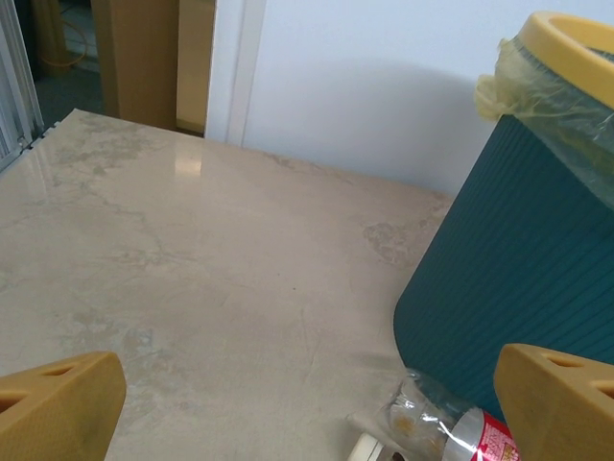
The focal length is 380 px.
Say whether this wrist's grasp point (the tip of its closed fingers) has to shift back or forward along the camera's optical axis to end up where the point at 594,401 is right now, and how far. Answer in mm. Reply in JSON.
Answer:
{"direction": "back", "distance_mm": 32}

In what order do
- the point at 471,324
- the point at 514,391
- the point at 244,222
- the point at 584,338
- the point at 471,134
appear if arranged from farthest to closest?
the point at 471,134 → the point at 244,222 → the point at 471,324 → the point at 584,338 → the point at 514,391

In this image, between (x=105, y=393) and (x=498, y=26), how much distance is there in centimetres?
59.0

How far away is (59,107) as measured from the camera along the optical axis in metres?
1.783

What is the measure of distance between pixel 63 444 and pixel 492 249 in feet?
0.891

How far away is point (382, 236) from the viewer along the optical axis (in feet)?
1.723

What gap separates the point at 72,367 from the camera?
0.270 feet

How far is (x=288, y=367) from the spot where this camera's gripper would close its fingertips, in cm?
27.6

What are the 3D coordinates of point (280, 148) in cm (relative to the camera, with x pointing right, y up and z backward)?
(-3.8, 13.4, -63.2)

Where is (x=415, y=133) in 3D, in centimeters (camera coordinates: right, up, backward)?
(18.2, 15.1, -60.1)

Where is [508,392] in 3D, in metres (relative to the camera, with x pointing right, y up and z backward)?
(0.049, -0.039, -0.087)

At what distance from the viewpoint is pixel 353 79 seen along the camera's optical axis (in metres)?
0.549

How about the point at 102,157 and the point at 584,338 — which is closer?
the point at 584,338

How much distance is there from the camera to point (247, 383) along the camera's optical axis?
33.1 centimetres

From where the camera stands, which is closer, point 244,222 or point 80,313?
point 80,313

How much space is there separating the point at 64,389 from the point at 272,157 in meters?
0.547

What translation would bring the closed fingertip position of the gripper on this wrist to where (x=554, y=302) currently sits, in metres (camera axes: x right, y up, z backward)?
(0.159, -0.013, -0.141)

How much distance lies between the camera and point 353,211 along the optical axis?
1.802 feet

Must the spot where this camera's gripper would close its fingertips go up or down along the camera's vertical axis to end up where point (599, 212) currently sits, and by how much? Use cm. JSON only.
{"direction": "up", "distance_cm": 4.2}

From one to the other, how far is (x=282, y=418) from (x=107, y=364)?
264 mm

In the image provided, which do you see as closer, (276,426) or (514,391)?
(514,391)

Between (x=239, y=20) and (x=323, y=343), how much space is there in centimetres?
42.6

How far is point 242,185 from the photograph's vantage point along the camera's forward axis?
20.79 inches

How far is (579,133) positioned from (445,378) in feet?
0.781

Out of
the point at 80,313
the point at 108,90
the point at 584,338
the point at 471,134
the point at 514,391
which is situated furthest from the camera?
the point at 108,90

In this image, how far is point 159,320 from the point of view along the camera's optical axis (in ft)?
1.158

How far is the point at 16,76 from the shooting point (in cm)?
47.4
